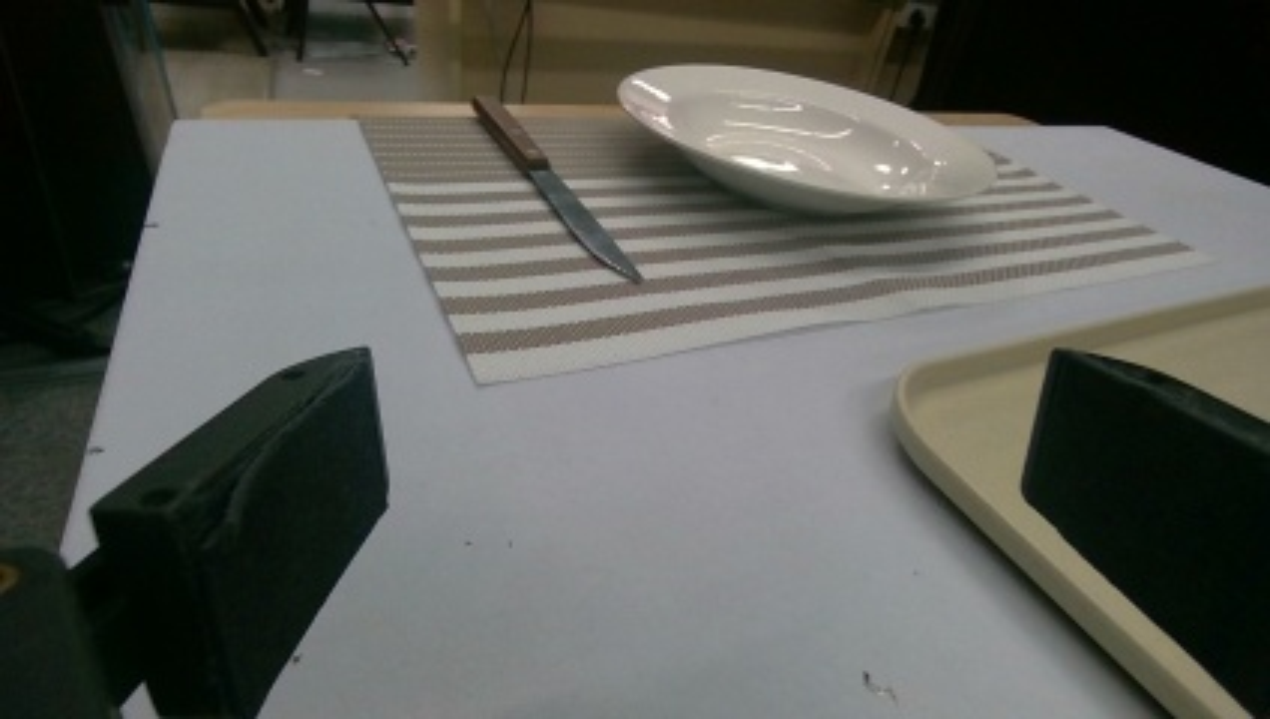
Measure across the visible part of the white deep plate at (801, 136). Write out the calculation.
Real size ~ 19.6 cm
Edges: (621, 103), (989, 185)
Size in the image = sqrt((989 - 621)**2 + (185 - 103)**2) = 377 px
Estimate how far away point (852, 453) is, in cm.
19.9
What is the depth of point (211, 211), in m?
0.26
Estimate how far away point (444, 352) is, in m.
0.21
